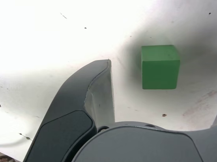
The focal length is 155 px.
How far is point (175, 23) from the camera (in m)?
0.177
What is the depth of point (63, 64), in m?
0.235
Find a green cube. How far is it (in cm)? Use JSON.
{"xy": [160, 66], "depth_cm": 16.8}
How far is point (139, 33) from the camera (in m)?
0.191
